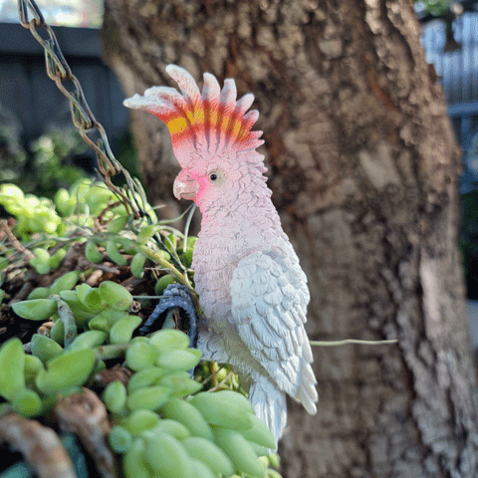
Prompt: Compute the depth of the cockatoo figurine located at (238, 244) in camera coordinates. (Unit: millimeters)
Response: ~248 mm

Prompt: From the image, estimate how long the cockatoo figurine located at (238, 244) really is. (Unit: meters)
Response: ~0.160 m

